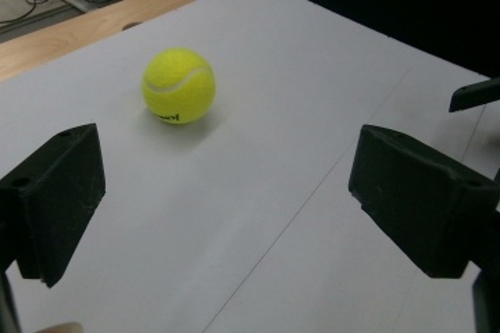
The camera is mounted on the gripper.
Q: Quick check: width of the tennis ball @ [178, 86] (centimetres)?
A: 6.1 cm
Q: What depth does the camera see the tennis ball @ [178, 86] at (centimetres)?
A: 24.1 cm
